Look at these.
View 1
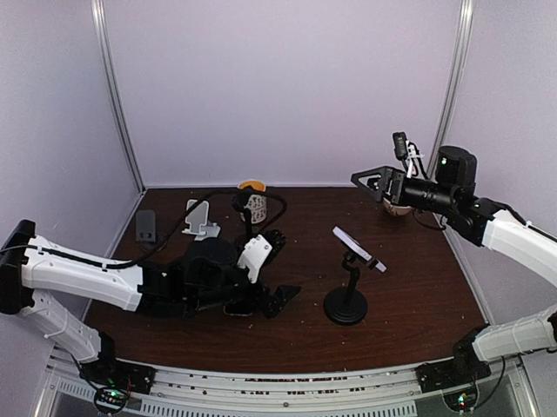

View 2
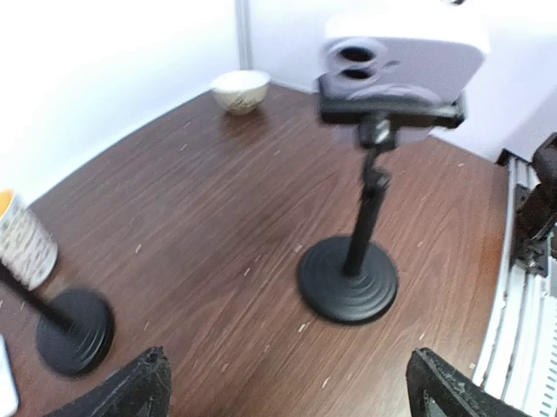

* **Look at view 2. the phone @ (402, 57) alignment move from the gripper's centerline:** Right: 48 millimeters, then up: 106 millimeters.
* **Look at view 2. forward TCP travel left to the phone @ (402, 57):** 63 millimeters.
